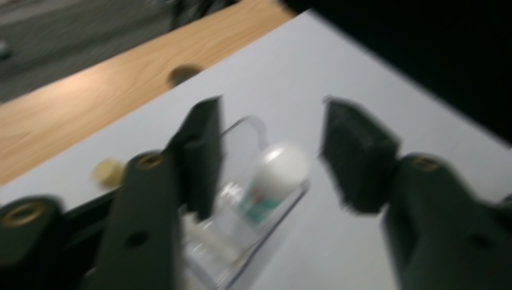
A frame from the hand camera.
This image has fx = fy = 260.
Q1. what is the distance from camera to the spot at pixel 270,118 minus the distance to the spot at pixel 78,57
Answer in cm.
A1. -78.7

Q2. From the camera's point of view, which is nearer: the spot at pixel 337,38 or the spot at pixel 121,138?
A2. spot at pixel 121,138

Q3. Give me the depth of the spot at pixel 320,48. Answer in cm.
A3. 39.7

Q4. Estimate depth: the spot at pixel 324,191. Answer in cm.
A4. 26.9

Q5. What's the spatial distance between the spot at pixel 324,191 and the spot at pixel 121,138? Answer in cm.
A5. 20.8

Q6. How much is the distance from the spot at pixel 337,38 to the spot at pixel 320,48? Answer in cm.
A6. 5.1

